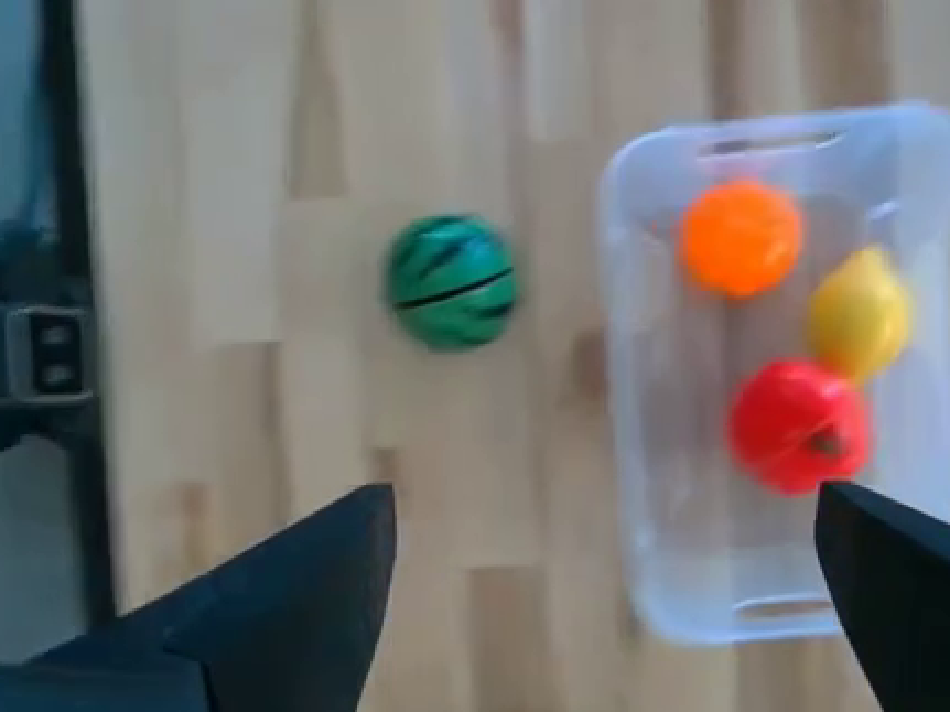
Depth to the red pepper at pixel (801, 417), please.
Approx. 31 cm
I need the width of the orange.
Approx. 5 cm
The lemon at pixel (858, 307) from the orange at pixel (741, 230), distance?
Approx. 6 cm
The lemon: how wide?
Approx. 5 cm
